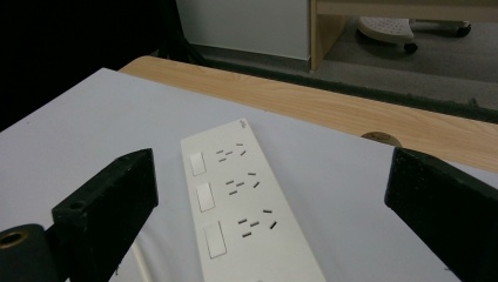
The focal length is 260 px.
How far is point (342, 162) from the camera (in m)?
0.274
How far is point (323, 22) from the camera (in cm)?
141.3
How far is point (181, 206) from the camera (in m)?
0.270
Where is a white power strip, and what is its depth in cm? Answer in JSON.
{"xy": [255, 249], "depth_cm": 20.1}
